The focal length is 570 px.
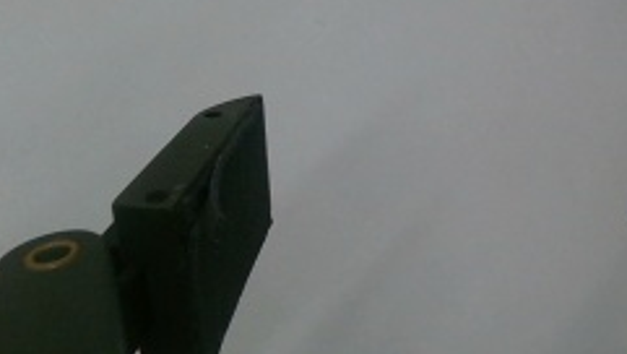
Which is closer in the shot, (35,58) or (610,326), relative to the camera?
(610,326)

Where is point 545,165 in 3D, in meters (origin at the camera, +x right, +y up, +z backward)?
(0.086, 0.004, -0.200)

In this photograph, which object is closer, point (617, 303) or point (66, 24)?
point (617, 303)

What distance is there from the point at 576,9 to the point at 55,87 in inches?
8.41

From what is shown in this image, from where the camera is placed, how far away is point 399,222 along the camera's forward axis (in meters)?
0.19

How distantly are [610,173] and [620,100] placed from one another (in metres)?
0.04

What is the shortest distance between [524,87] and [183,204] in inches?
7.06

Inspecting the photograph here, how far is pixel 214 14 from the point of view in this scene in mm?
225

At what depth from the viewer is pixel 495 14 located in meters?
0.23

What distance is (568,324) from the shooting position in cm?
17.5

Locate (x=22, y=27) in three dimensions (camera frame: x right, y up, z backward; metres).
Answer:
(-0.105, 0.055, -0.219)

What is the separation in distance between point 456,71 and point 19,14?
0.17m

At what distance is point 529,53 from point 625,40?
4.9cm

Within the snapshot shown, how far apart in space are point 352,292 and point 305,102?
7.1 centimetres

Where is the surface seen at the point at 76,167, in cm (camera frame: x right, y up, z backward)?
(-7.5, 0.4, -19.5)

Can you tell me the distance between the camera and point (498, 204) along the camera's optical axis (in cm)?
19.3

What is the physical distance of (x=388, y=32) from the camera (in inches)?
8.86

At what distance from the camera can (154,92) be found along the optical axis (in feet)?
0.68

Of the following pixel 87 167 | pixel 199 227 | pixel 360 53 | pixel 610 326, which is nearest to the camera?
pixel 199 227

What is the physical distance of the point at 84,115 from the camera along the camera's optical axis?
20.3cm

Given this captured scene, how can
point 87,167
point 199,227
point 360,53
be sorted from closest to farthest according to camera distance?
point 199,227 < point 87,167 < point 360,53

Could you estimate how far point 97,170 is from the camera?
19.5 centimetres

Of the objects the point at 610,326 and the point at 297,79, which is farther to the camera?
the point at 297,79
